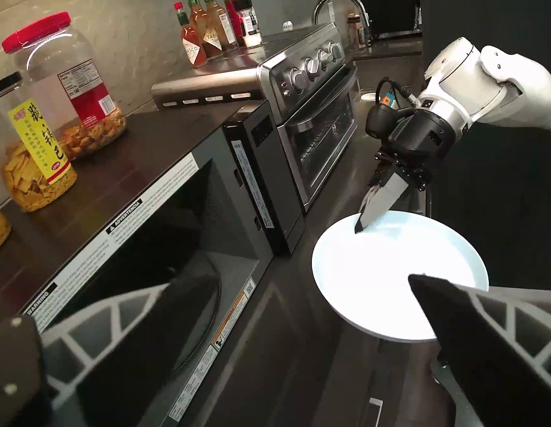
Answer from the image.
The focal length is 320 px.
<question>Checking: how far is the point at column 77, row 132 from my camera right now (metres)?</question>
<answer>0.51 metres</answer>
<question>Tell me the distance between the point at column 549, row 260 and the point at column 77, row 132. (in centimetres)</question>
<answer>154 centimetres</answer>
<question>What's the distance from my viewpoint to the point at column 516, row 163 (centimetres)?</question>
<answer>86 centimetres</answer>
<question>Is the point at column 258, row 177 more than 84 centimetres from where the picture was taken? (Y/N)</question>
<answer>N</answer>
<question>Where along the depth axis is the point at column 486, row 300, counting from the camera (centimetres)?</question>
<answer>8 centimetres</answer>
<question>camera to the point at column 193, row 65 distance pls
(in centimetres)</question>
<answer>67 centimetres</answer>
